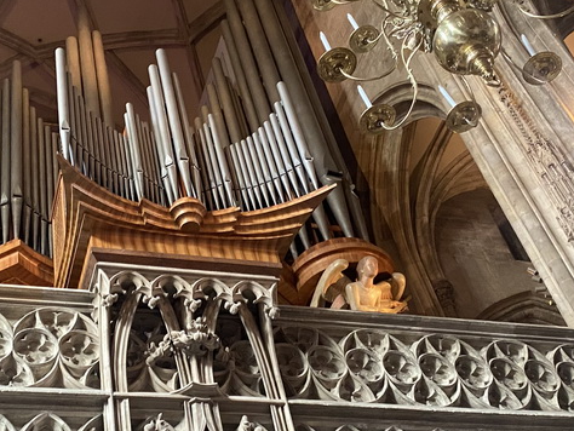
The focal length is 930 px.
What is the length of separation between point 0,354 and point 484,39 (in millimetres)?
2961

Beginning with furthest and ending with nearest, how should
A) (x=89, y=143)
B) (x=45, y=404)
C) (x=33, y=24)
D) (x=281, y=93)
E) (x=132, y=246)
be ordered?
(x=33, y=24) → (x=281, y=93) → (x=89, y=143) → (x=132, y=246) → (x=45, y=404)

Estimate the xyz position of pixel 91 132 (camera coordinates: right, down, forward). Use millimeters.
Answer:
(-1364, -579, 6406)

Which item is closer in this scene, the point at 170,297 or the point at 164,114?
the point at 170,297

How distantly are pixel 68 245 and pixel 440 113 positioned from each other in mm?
4846

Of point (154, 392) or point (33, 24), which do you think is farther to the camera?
point (33, 24)

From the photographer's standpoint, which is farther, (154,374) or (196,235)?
(196,235)

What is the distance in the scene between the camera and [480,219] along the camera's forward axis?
41.0 feet

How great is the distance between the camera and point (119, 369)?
439cm

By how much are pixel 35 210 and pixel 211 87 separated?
101 inches

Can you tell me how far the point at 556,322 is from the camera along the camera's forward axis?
37.8 ft

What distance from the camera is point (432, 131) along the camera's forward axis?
37.5 feet

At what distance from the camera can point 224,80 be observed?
9.14 m

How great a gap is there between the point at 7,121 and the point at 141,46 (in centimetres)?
493

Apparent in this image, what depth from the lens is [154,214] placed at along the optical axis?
17.4 feet

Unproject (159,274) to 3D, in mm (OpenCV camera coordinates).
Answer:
(-663, 304, 4782)

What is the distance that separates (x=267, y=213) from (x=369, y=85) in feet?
15.3

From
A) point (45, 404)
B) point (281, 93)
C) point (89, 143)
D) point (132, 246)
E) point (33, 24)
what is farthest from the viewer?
point (33, 24)

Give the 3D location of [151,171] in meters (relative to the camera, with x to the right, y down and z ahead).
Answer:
(-0.92, -0.30, 6.28)

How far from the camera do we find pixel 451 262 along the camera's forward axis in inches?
459

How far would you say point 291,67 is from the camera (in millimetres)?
9377

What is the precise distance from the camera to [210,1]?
40.8 ft

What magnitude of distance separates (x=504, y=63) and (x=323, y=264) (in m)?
2.12
